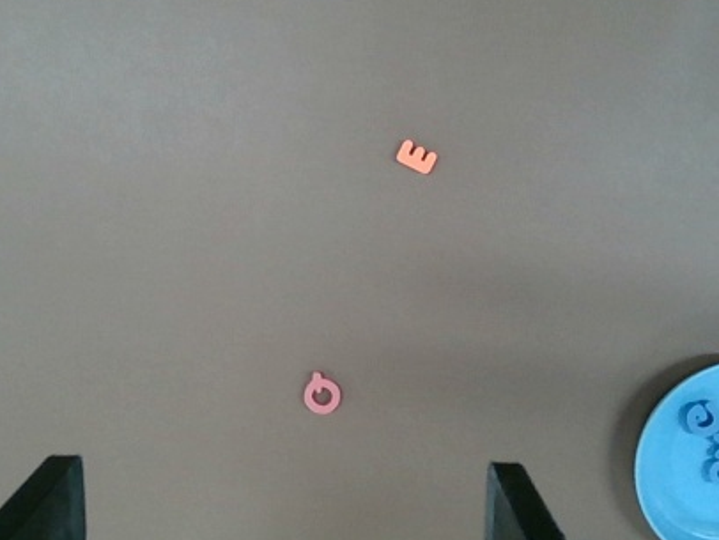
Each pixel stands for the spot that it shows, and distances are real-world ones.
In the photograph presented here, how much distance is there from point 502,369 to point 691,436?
186mm

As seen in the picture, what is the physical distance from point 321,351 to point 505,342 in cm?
16.8

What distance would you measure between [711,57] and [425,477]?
1.497 ft

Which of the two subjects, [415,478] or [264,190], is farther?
[415,478]

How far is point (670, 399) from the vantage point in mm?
622

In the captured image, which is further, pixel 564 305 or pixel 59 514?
pixel 564 305

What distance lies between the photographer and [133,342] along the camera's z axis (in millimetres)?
624

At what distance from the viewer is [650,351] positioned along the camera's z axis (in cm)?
64.3

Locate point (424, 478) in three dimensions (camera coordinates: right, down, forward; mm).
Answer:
(59, 194, 653)

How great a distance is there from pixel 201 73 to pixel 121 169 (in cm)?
11.1

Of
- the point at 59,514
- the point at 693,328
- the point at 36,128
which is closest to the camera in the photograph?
the point at 59,514

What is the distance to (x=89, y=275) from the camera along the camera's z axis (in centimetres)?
61.3

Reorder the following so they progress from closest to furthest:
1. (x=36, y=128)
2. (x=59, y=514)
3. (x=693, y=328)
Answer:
(x=59, y=514) < (x=36, y=128) < (x=693, y=328)

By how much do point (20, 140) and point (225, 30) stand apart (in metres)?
0.208

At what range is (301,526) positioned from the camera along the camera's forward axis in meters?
0.656

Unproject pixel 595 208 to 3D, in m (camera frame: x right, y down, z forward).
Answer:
(0.211, -0.056, 0.621)

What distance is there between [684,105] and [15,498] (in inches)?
24.68

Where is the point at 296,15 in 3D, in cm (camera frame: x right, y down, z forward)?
(-5.5, -22.2, 58.5)

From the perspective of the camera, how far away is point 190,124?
0.596 meters

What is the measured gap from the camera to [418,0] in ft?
1.929

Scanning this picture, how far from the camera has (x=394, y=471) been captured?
65.1 centimetres

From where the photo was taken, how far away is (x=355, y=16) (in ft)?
1.928

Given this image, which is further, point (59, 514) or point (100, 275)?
point (100, 275)
